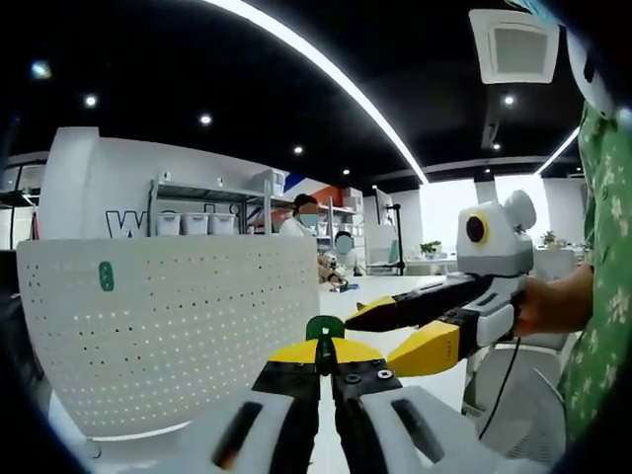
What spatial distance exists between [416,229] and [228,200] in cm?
454.6

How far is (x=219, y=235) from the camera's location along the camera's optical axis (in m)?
0.353

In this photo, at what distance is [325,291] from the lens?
58.67 inches

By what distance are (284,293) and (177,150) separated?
2.924m

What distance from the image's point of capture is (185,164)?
7.579 ft

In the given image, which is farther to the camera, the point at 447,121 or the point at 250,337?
the point at 447,121

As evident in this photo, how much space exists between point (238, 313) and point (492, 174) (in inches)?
248.79

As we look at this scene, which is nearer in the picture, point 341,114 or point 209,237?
point 209,237

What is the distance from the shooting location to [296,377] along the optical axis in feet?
0.210

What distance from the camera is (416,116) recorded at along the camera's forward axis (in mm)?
2643

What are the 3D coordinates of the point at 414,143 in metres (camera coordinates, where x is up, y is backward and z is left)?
(1.971, -3.568, -1.866)

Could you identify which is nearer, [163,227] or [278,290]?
[278,290]

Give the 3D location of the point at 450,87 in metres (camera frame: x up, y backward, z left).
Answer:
(2.071, -1.806, -1.736)

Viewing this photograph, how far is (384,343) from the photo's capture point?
632 millimetres

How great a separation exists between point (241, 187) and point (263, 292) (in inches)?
121.63

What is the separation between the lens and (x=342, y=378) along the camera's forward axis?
0.063 meters

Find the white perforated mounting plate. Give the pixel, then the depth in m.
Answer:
(168, 326), 0.256 m

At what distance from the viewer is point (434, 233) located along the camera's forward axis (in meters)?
4.897
